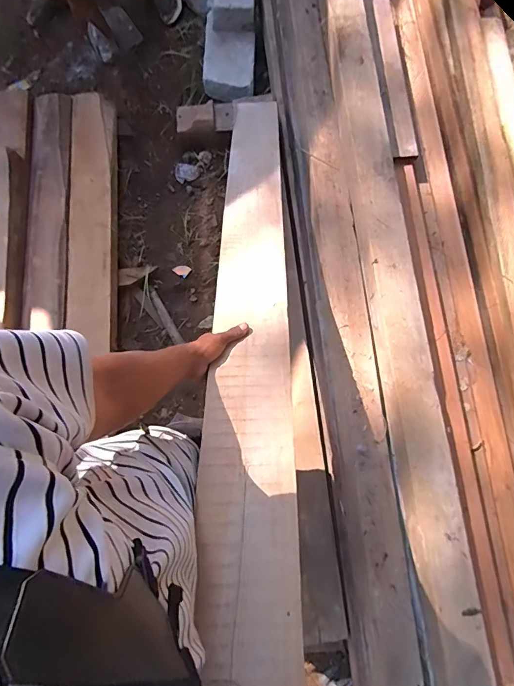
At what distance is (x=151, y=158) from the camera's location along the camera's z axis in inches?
58.21

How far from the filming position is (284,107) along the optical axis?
1303 mm

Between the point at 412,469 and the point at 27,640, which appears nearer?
the point at 27,640

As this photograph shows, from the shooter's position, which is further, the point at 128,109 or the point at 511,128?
the point at 128,109

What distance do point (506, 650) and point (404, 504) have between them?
1.248 feet

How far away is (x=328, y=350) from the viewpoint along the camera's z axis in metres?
1.08

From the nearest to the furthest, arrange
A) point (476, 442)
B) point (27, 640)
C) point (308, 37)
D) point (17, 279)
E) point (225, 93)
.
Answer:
point (27, 640)
point (476, 442)
point (308, 37)
point (17, 279)
point (225, 93)

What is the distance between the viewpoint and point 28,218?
130.3 cm

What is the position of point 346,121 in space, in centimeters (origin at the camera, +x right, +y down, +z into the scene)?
(23.4, -57.9, 101.1)

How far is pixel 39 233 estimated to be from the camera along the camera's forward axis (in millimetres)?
1307

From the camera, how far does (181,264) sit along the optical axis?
4.634ft

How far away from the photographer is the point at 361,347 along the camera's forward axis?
0.99m

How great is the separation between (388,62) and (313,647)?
167.4 centimetres

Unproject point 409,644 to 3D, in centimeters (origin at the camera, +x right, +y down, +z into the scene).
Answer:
(34.0, 67.3, 85.5)

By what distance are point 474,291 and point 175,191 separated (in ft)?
3.55

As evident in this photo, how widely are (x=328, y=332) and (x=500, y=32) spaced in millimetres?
935

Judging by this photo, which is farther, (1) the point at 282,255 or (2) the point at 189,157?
(2) the point at 189,157

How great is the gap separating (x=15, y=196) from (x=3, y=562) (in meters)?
1.44

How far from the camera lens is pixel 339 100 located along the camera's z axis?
3.446 ft

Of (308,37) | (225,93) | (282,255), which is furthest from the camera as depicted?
(225,93)

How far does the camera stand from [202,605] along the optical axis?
1.547 feet

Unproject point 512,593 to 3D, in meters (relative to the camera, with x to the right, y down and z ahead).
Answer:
(0.608, 0.594, 0.905)

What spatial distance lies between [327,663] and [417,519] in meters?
0.65
